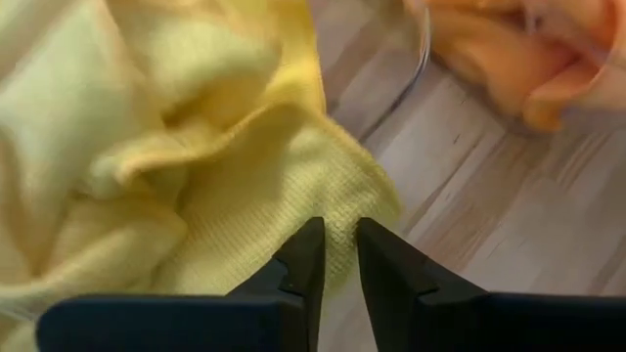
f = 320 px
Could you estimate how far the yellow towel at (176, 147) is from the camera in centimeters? 10.8 centimetres.
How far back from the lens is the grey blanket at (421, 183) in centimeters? This image doesn't seem to have a grey blanket in it.
